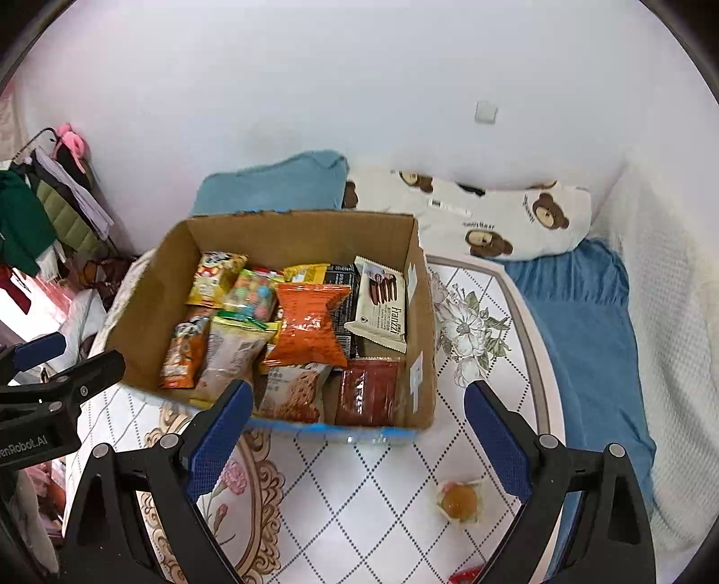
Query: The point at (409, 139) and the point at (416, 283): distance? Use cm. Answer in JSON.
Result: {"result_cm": 78.0}
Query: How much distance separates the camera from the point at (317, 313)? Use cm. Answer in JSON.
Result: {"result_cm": 28.1}
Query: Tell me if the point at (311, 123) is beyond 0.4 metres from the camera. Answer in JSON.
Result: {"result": true}
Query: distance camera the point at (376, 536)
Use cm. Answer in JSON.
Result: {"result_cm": 21.0}
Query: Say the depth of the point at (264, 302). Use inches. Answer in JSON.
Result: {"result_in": 13.2}
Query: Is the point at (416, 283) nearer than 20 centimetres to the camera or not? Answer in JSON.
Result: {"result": false}
